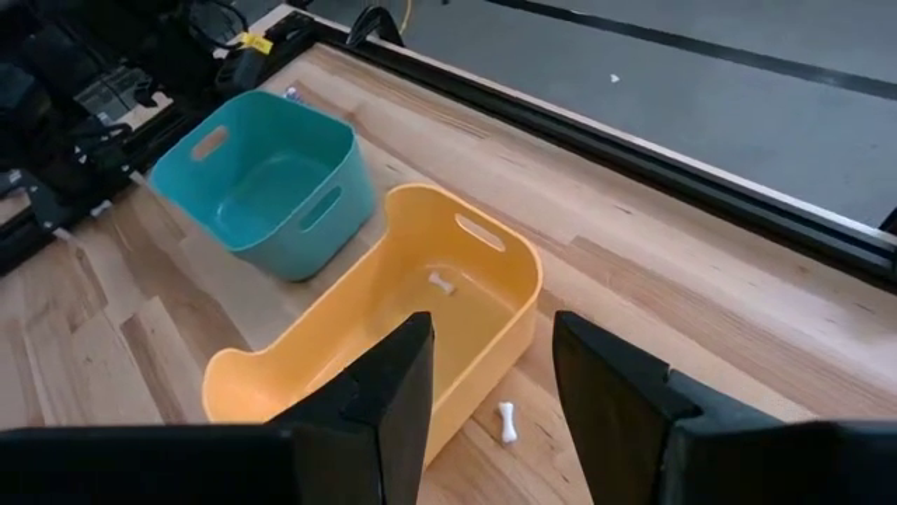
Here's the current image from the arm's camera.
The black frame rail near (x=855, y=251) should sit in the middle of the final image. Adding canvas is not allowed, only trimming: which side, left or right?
left
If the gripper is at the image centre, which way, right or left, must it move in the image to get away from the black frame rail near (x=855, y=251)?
left
